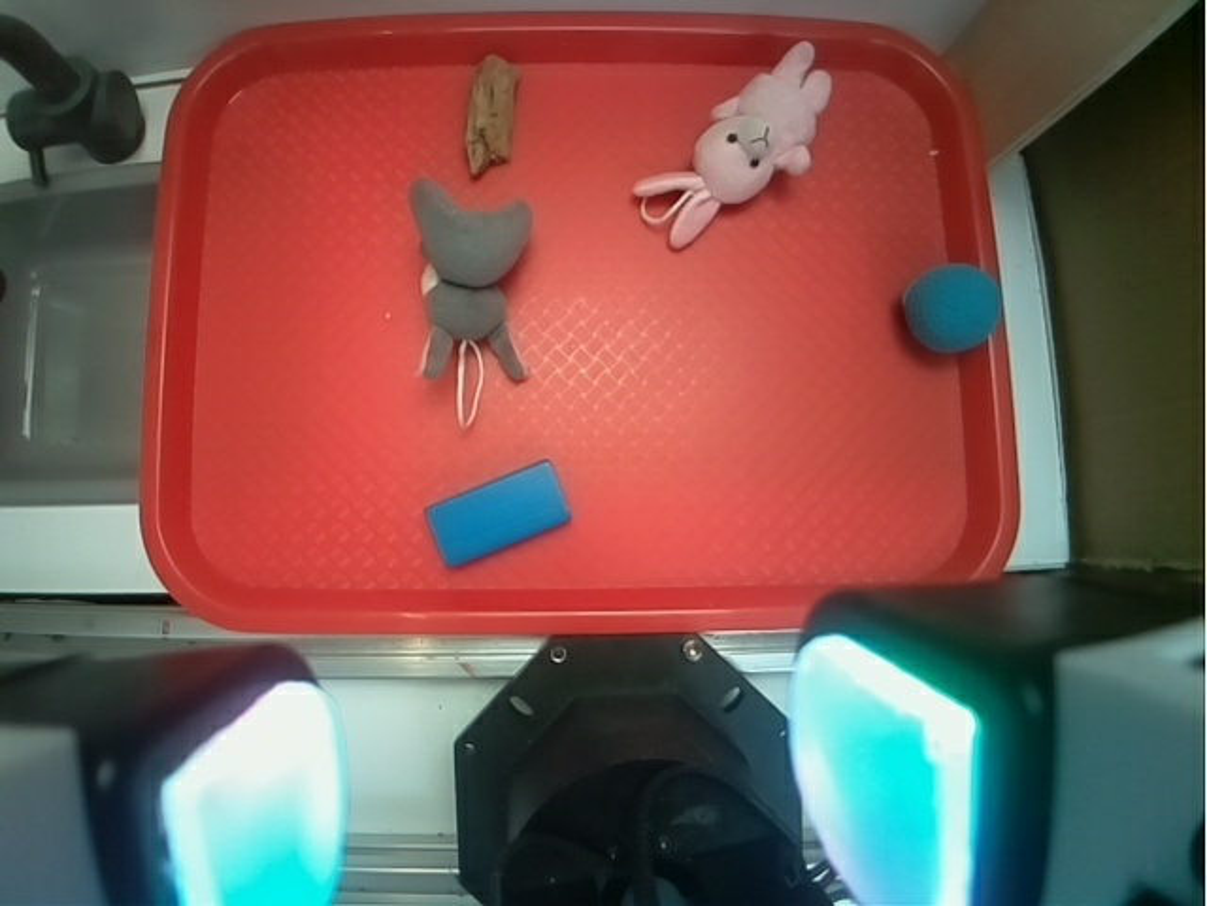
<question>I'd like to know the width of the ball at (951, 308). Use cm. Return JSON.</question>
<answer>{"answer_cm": 4.5}</answer>
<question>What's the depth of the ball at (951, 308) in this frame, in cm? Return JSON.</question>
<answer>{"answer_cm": 28.8}</answer>
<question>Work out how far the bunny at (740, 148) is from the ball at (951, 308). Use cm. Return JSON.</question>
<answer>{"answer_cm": 12.7}</answer>
